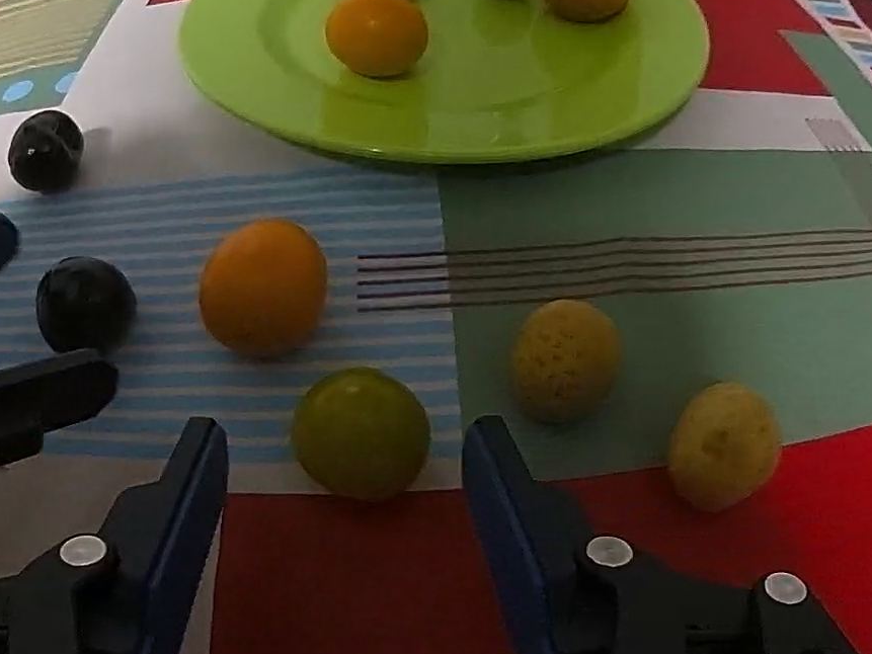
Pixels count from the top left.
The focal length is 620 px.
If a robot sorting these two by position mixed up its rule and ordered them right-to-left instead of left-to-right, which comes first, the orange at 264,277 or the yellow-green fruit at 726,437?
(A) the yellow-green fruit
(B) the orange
A
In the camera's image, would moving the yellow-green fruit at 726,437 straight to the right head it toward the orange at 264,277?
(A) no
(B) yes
A
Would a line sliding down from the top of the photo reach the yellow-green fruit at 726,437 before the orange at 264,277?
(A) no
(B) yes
A
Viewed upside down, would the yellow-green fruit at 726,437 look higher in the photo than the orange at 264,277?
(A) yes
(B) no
A
